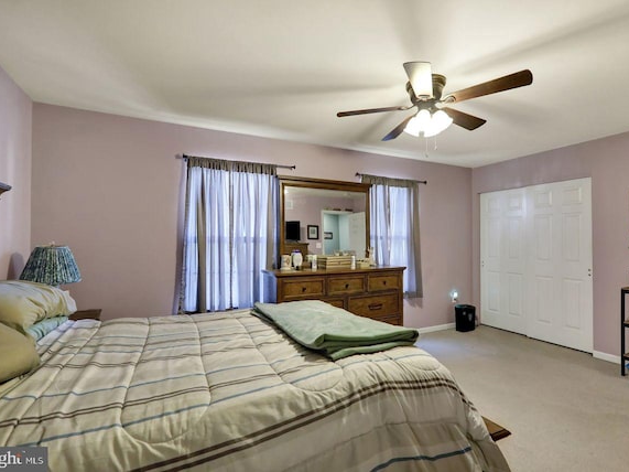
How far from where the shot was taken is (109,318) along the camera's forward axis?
308 centimetres

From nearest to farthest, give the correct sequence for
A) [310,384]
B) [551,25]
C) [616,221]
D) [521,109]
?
1. [310,384]
2. [551,25]
3. [521,109]
4. [616,221]

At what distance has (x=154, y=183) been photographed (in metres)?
3.26

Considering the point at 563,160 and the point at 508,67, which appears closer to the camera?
the point at 508,67

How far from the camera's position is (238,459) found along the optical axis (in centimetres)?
98

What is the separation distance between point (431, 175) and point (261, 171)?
8.75 ft

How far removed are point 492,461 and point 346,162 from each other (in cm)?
345

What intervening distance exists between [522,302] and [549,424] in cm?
251

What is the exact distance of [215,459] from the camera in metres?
0.95

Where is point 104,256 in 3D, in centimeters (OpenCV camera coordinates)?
(-199, 19, 308)

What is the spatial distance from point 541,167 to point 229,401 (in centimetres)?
482

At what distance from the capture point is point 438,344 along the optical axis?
163 inches

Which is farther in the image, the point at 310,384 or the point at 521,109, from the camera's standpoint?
the point at 521,109

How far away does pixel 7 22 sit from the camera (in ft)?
6.03

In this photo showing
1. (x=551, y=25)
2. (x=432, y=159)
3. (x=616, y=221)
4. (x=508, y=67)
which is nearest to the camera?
(x=551, y=25)

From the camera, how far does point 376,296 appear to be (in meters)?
3.75

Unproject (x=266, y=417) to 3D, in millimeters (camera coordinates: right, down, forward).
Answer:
(-160, 604, 1066)

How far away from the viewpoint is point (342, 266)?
3.82 meters

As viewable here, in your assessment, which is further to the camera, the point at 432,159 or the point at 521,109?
the point at 432,159

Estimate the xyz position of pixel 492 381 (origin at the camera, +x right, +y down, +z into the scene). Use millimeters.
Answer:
(1727, 1401, 3023)

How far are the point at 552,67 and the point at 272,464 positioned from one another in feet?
9.39

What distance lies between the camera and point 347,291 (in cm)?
360

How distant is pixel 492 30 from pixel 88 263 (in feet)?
12.0
